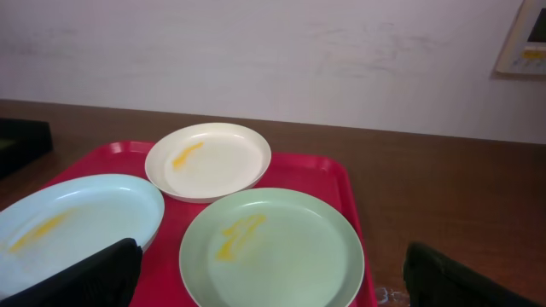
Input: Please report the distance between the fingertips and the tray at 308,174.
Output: 347 mm.
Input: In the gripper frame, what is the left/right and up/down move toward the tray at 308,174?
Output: Right 57 mm, then down 141 mm.
